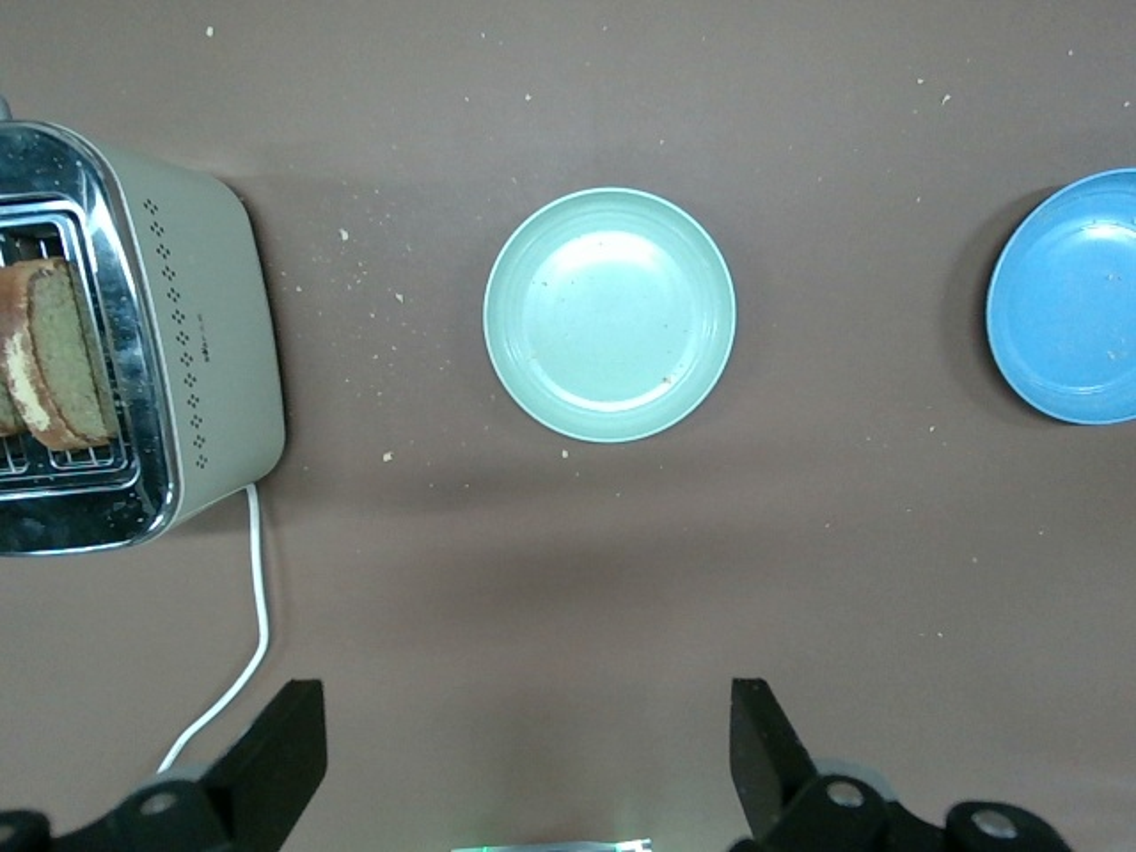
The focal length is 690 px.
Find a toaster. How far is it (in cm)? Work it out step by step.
Location: (155, 235)
Endpoints: (141, 542), (142, 157)
Apparent size = √((142 − 141)² + (542 − 157)²) = 385 px
Physical size ≈ 23.7 cm
Depth = focal length × physical size / apparent size = 690 × 23.7 / 385 = 42.5 cm
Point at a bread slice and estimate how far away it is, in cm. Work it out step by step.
Location: (61, 398)
Endpoints: (20, 264), (76, 447)
Apparent size = √((76 − 20)² + (447 − 264)²) = 191 px
Physical size ≈ 10.0 cm
Depth = focal length × physical size / apparent size = 690 × 10.0 / 191 = 36.1 cm
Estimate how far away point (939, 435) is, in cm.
58.3
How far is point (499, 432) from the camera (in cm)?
58.3
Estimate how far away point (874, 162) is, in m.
0.540
